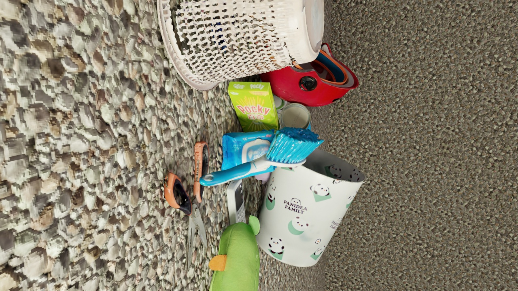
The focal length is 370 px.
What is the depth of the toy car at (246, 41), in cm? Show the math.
Edge pixels: (248, 25), (245, 57)
True size across the view ~ 7.1 cm
Apparent size = sqrt((248 - 245)**2 + (57 - 25)**2) = 32 px
Distance from the camera = focal length * true size / apparent size = 370 * 7.1 / 32 = 82.1 cm
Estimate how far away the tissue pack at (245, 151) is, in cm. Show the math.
Edge pixels: (221, 167), (275, 167)
True size across the view ~ 11.2 cm
Apparent size = 275 - 221 = 54 px
Distance from the camera = focal length * true size / apparent size = 370 * 11.2 / 54 = 76.7 cm
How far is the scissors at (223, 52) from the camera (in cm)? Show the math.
Edge pixels: (217, 6), (211, 88)
True size across the view ~ 16.2 cm
Apparent size = sqrt((217 - 211)**2 + (88 - 6)**2) = 82 px
Distance from the camera = focal length * true size / apparent size = 370 * 16.2 / 82 = 73.1 cm
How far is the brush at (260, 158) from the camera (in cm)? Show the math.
Edge pixels: (200, 177), (313, 150)
True size across the view ~ 22.2 cm
Apparent size = sqrt((313 - 200)**2 + (177 - 150)**2) = 116 px
Distance from the camera = focal length * true size / apparent size = 370 * 22.2 / 116 = 70.8 cm
